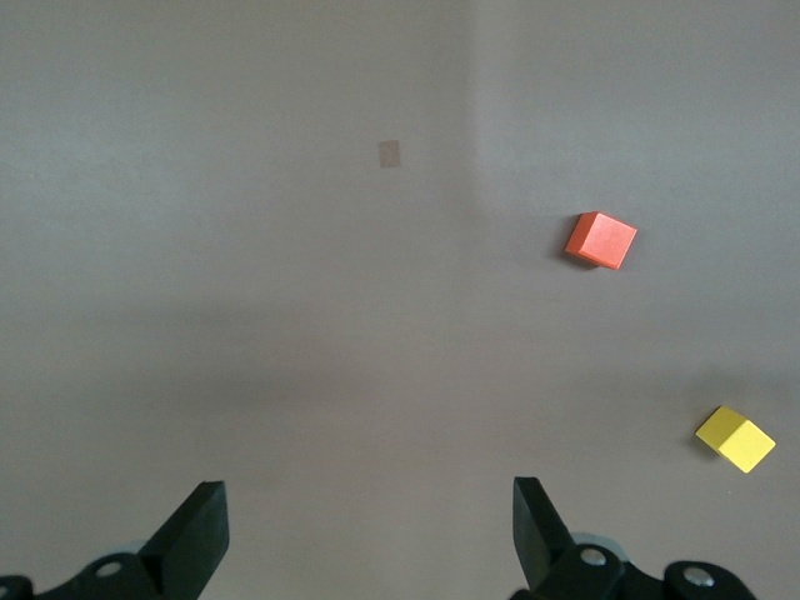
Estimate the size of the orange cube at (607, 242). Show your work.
Physical span ≈ 6.0 cm
Edges: (575, 228), (627, 251)
Span in pixels = √((627 − 575)² + (251 − 228)²) = 57 px
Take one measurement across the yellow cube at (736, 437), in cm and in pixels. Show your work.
Physical span ≈ 5.0 cm
Edges: (721, 456), (749, 422)
Span in pixels = √((749 − 721)² + (456 − 422)²) = 44 px
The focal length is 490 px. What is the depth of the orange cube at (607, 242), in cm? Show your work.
Distance = focal length × physical span / span in pixels = 490 × 6.0 / 57 = 51.6 cm
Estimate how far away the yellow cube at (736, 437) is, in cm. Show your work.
Distance = focal length × physical span / span in pixels = 490 × 5.0 / 44 = 55.7 cm
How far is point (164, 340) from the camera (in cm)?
58.4
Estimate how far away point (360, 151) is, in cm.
55.1
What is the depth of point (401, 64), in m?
0.537
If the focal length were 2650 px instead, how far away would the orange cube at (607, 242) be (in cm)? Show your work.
Distance = focal length × physical span / span in pixels = 2650 × 6.0 / 57 = 278.9 cm
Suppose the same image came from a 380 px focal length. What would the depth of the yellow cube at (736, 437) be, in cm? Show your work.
Distance = focal length × physical span / span in pixels = 380 × 5.0 / 44 = 43.2 cm
